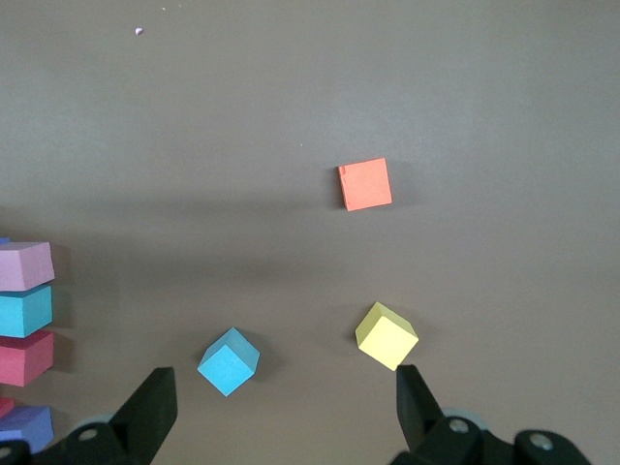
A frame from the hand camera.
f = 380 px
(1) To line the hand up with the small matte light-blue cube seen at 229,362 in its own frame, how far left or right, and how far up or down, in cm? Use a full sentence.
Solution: The in-plane displacement from the gripper axis to the small matte light-blue cube seen at 229,362 amounts to 10.5 centimeters left and 16.7 centimeters down.
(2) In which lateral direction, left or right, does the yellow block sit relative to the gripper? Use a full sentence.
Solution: The lateral correction needed for the yellow block is to the right.
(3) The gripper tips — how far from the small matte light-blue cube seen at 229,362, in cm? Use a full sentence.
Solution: The separation between the fingertips and the small matte light-blue cube seen at 229,362 measures 40.8 centimeters.
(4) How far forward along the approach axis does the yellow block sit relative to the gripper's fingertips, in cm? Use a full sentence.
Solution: In the gripper's forward direction, the gap from the tips to the yellow block measures 34.7 centimeters.
